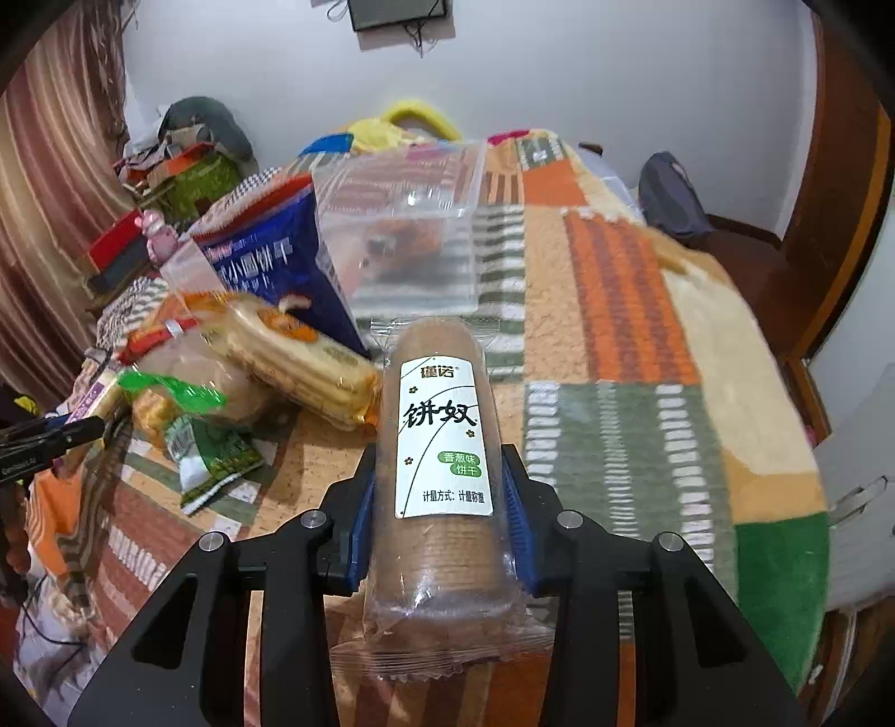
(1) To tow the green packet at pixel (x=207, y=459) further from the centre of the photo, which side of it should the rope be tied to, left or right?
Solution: left
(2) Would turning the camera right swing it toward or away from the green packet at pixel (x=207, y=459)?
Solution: away from
